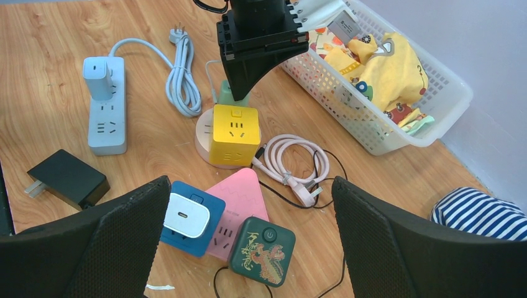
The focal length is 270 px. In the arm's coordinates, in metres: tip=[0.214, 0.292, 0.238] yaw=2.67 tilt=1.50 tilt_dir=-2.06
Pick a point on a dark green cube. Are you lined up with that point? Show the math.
Dark green cube: at (264, 243)
Spot straight below the gripper: (207, 268)
Gap right in the image ≈ 0.046 m
Gap up in the image ≈ 0.008 m
Image right, in the arm's axes = (cos(yaw), sin(yaw)) = (cos(2.67), sin(2.67)) = (-0.891, 0.454)
Image up, in the arm's axes = (-sin(yaw), cos(yaw)) = (-0.454, -0.891)
Move = gap right * image right + gap up * image up = 0.046 * (-0.891, 0.454) + 0.008 * (-0.454, -0.891) = (-0.045, 0.014) m
Goal = tip + move = (0.214, 0.292) + (-0.045, 0.014) = (0.169, 0.306) m
Distance to move = sqrt((-0.045)^2 + 0.014^2) = 0.047 m
Lined up (within 0.02 m)? 0.047 >= 0.02, so no
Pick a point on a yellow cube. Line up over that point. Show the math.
Yellow cube: at (235, 144)
Spot straight below the gripper: (207, 268)
Gap right in the image ≈ 0.009 m
Gap up in the image ≈ 0.126 m
Image right, in the arm's axes = (cos(yaw), sin(yaw)) = (cos(2.67), sin(2.67)) = (-0.891, 0.454)
Image up, in the arm's axes = (-sin(yaw), cos(yaw)) = (-0.454, -0.891)
Move = gap right * image right + gap up * image up = 0.009 * (-0.891, 0.454) + 0.126 * (-0.454, -0.891) = (-0.065, -0.108) m
Goal = tip + move = (0.214, 0.292) + (-0.065, -0.108) = (0.149, 0.184) m
Distance to move = sqrt((-0.065)^2 + (-0.108)^2) = 0.126 m
Lined up already (within 0.02 m)? 0.126 >= 0.02, so no
